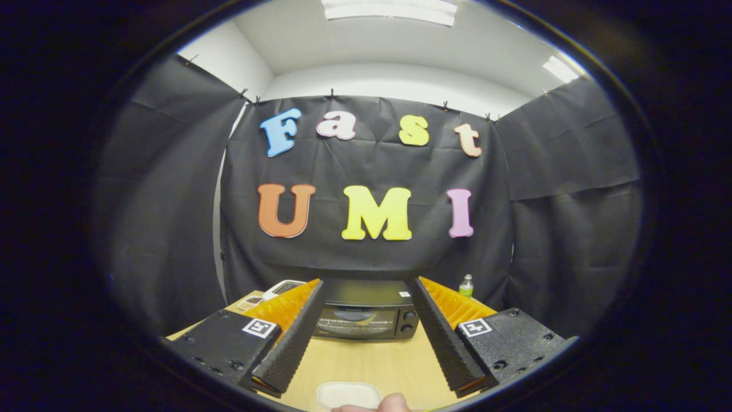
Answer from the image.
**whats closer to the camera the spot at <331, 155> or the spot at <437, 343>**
The spot at <437, 343>.

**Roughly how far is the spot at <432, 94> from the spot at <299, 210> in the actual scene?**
Roughly 140.6 centimeters.

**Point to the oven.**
<366, 315>

